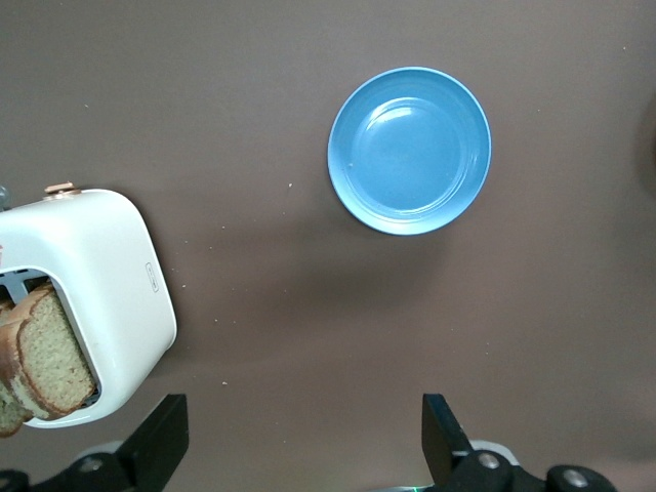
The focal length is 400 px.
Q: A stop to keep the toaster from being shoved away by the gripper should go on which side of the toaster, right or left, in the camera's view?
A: left
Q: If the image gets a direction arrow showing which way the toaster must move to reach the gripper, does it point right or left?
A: right
